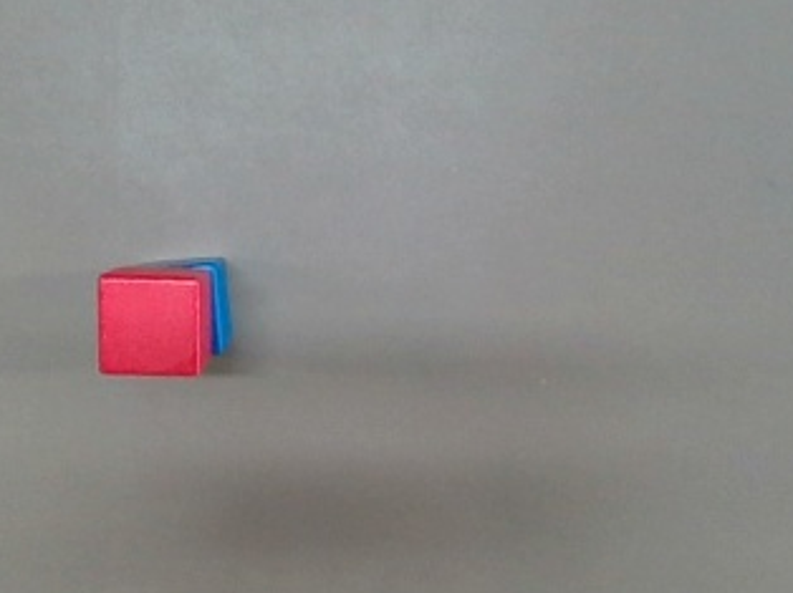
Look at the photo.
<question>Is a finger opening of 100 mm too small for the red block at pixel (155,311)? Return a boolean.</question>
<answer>False</answer>
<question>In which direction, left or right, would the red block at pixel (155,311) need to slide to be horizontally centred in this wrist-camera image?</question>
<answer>Right</answer>
